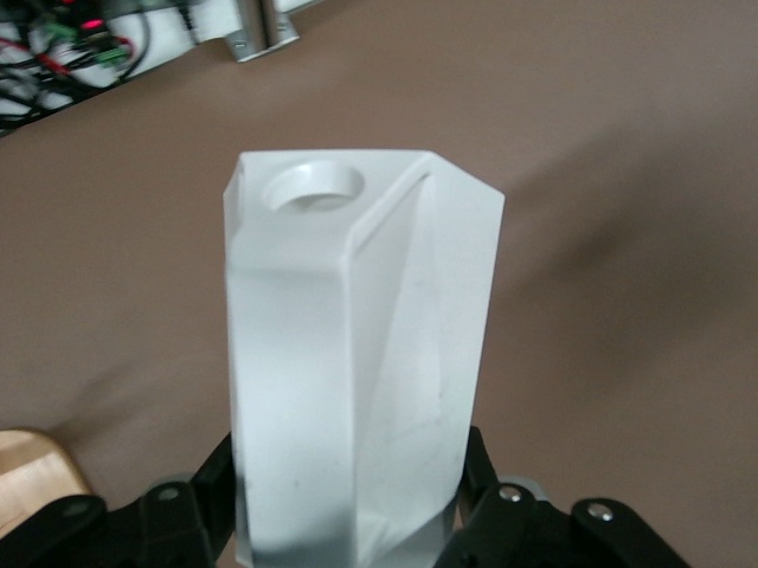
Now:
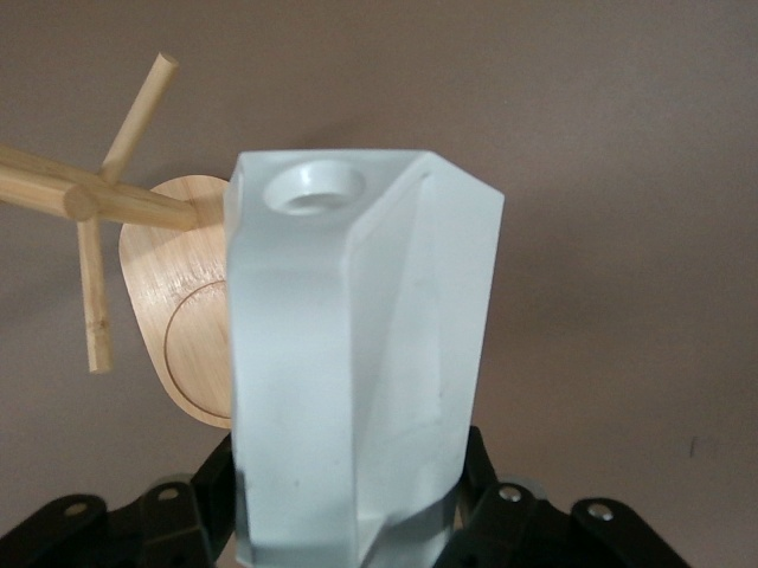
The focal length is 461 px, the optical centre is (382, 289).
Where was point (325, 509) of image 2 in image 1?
moved
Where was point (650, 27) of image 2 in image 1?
hidden
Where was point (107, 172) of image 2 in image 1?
out of view
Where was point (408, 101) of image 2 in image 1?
[167, 341]
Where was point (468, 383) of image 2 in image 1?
moved
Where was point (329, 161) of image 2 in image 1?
moved
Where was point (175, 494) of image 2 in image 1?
on the gripper
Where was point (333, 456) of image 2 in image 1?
moved
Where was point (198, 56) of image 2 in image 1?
out of view
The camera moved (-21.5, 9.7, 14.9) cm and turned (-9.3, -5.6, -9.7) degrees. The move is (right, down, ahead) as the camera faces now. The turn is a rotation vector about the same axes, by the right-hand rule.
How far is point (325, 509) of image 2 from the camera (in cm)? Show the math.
Same point in image 1: it moved, so can't triangulate
Depth: about 10.3 cm
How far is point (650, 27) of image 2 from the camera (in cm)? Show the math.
Same point in image 1: hidden, so can't triangulate
Depth: about 39.5 cm
